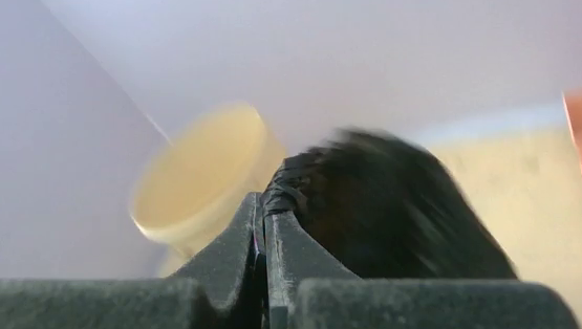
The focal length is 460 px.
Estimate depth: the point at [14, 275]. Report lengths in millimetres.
around 753mm

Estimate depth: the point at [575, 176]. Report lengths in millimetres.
around 602mm

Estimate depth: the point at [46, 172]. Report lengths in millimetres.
around 820mm

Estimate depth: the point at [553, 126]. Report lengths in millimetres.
around 673mm

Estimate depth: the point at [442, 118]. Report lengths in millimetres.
around 763mm

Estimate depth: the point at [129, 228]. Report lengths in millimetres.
around 947mm

